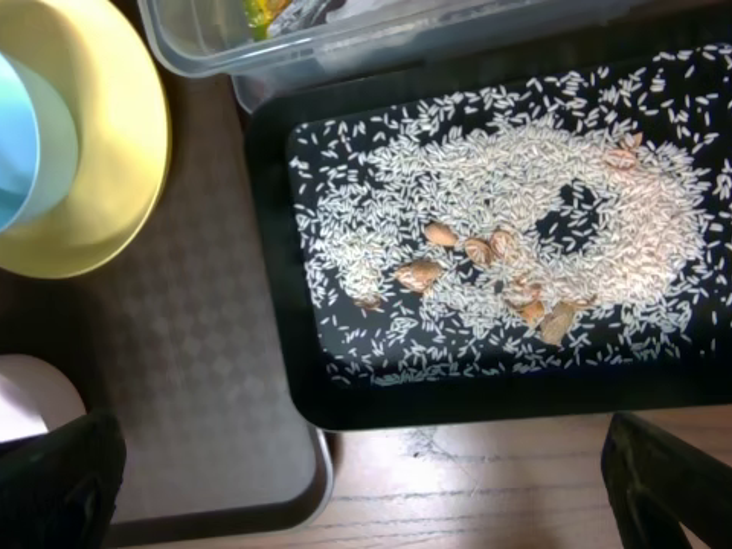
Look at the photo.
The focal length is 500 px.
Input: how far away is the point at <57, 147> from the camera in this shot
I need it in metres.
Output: 0.283
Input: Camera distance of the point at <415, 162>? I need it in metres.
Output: 0.283
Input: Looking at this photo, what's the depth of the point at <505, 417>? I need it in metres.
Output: 0.275
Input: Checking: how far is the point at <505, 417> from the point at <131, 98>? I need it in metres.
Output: 0.291
